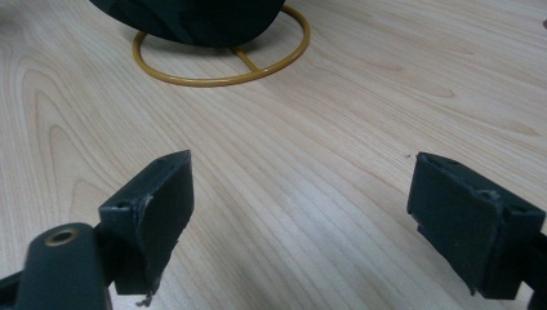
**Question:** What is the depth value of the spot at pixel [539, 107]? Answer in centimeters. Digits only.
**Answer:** 18.2

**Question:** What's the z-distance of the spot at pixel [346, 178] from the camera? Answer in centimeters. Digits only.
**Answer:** 15.1

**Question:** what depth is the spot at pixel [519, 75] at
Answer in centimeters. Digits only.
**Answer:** 20.7

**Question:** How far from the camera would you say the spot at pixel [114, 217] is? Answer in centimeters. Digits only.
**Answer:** 6.2

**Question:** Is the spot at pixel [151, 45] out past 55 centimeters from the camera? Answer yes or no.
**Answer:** no

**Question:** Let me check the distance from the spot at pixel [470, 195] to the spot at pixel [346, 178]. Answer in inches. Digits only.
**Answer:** 3.3

